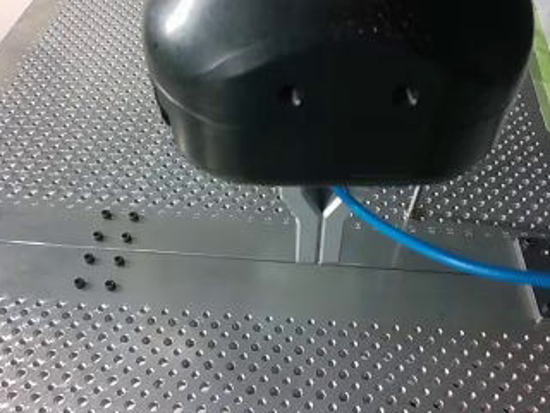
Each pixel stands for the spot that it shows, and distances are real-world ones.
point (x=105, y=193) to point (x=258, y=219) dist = 0.18 m
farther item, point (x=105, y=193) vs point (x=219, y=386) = point (x=105, y=193)
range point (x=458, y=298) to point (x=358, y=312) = 0.10 m
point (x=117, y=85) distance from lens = 0.74 m
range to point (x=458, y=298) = 0.51 m
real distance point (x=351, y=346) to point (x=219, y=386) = 0.13 m
